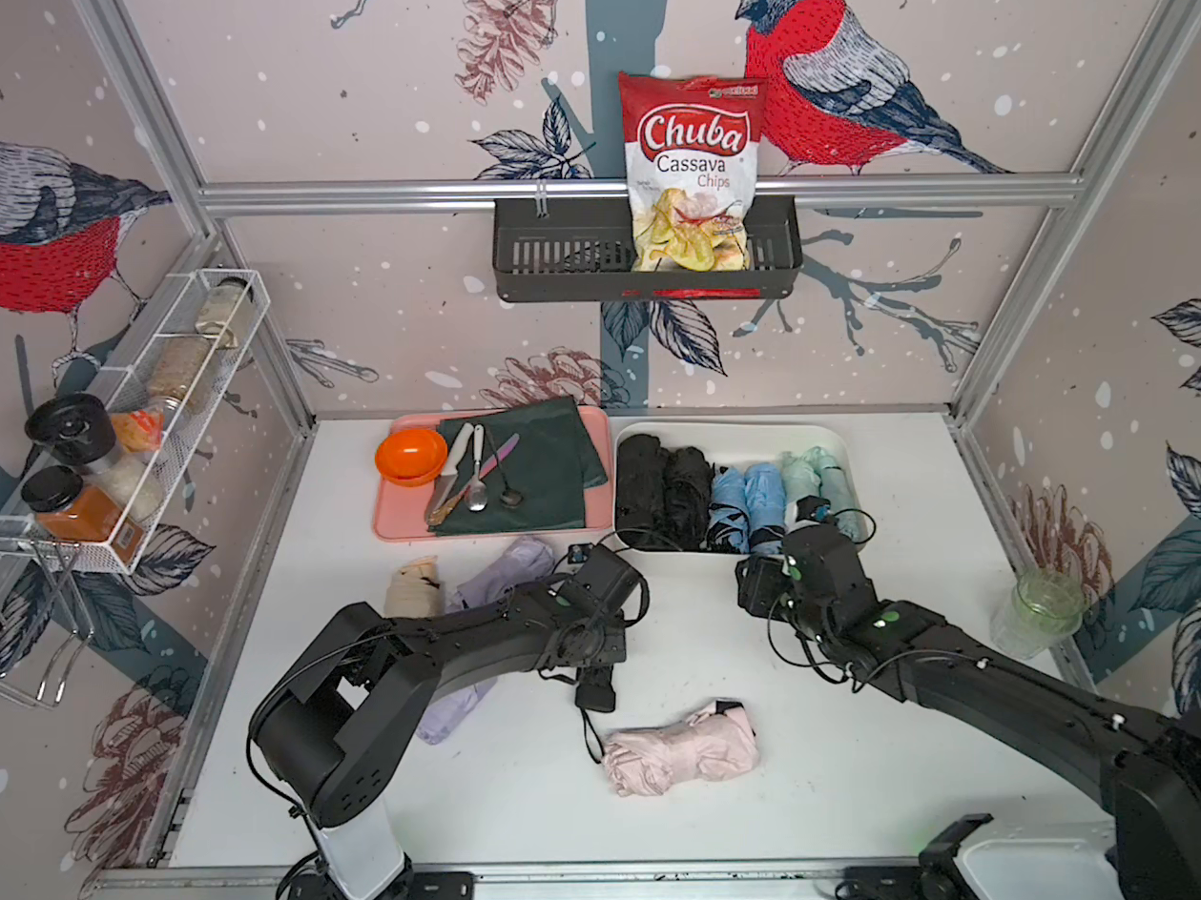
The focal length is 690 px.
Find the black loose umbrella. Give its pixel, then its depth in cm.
(684, 477), 105.0 cm
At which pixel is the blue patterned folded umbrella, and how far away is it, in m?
(730, 499), 1.049 m
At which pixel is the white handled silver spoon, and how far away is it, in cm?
(476, 494), 112.1 cm
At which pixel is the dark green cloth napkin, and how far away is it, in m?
(552, 436), 1.196 m
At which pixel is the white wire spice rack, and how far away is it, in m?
(151, 412), 0.714 m
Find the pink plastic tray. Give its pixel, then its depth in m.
(424, 419), 1.220 m
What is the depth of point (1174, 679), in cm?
83.5
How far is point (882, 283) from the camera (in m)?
1.121
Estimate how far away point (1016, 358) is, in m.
1.136
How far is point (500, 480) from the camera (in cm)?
112.8
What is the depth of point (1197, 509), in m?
0.791
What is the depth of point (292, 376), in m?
1.211
